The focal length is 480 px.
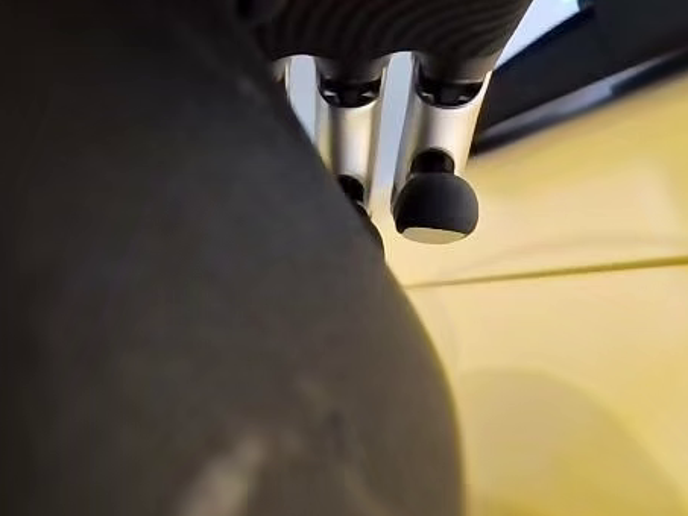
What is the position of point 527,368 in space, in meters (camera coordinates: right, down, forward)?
(0.069, 0.042, 0.182)

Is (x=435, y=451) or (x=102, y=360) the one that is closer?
(x=102, y=360)

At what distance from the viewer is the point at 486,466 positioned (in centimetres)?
16.7

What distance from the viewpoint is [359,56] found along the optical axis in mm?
85

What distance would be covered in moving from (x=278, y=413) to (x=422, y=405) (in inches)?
0.98

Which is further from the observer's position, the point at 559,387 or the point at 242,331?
the point at 559,387

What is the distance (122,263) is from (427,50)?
0.067 metres

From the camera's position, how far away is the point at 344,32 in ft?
0.258

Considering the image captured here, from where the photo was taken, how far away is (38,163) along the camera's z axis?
0.039m

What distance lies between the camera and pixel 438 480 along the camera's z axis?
2.52 inches

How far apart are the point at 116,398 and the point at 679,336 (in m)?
0.171

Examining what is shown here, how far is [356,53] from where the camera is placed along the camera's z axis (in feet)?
0.277

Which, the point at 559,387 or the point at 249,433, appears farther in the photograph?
the point at 559,387

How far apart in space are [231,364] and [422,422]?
0.101 ft

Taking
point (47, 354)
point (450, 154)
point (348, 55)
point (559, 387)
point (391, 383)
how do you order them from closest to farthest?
point (47, 354) → point (391, 383) → point (348, 55) → point (450, 154) → point (559, 387)

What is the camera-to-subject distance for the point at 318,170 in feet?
0.205

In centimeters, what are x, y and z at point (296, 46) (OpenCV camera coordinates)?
(-0.8, -3.4, 8.0)

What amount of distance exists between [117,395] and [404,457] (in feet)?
0.121

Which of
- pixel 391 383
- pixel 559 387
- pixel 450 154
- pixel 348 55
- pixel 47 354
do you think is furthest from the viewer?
pixel 559 387

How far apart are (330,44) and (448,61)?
2.4cm

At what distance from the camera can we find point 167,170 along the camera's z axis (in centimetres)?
4.6

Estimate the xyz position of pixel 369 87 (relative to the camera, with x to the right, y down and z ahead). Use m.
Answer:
(0.006, -0.039, 0.113)

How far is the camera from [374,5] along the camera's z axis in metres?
0.074
